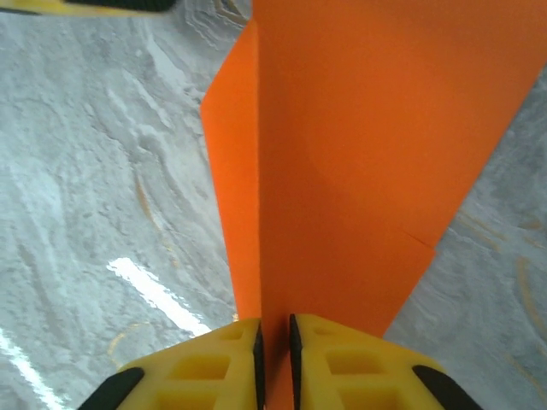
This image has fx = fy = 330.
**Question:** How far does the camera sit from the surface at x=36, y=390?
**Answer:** roughly 0.13 meters

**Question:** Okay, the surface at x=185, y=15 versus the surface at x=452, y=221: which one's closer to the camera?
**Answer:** the surface at x=452, y=221

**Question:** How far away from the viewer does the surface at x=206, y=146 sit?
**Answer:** roughly 0.12 meters

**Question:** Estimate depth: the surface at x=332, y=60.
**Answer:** roughly 0.11 meters

